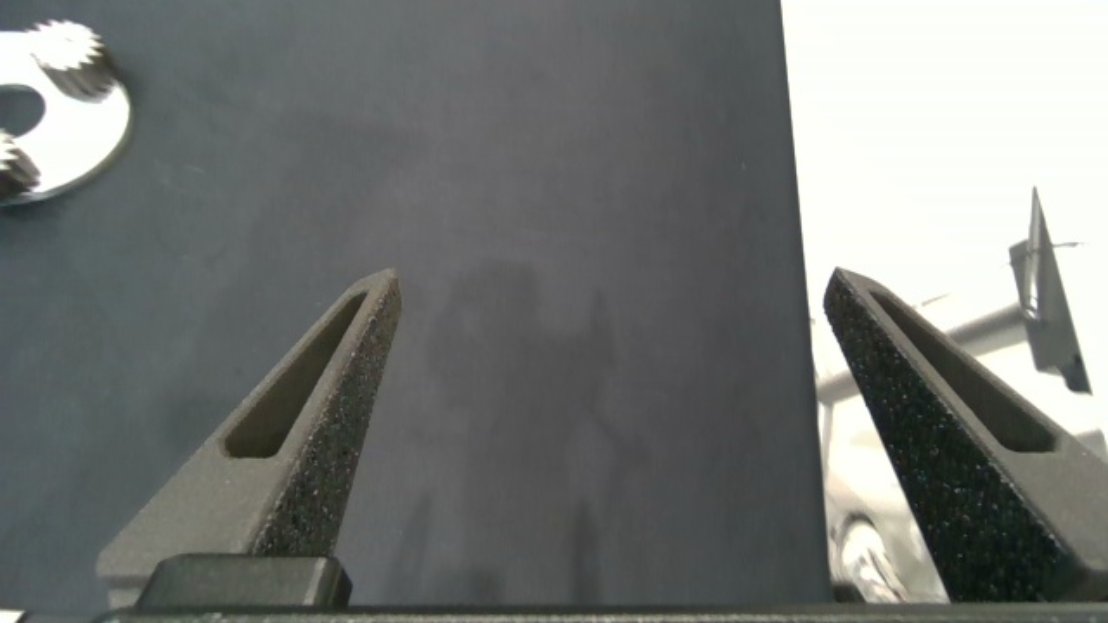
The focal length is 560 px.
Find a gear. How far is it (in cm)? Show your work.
Position in the image: (71, 52)
Opposite edges: (48, 73), (99, 41)
Size in pixels = sqrt((99 - 48)^2 + (73 - 41)^2) = 60 px
Physical size ≈ 3.8 cm
Distance = focal length * physical size / size in pixels = 560 * 3.8 / 60 = 35.5 cm
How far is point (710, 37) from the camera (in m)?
0.55
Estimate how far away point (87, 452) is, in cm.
32.3
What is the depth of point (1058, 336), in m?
0.60
